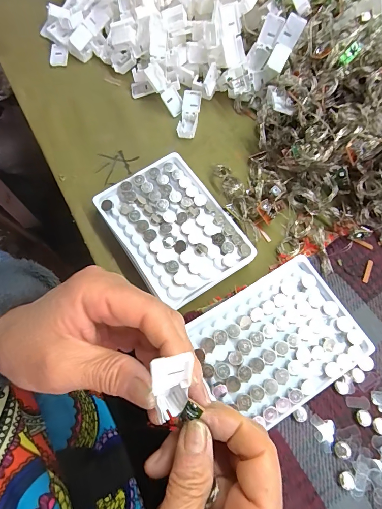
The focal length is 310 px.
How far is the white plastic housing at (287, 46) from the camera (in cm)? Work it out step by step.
Endpoints: (299, 15), (271, 69)
Real size ≈ 6.2 cm
Size in pixels = √((299 - 271)² + (69 - 15)²) = 61 px
Distance = focal length × real size / size in pixels = 310 × 6.2 / 61 = 31.5 cm
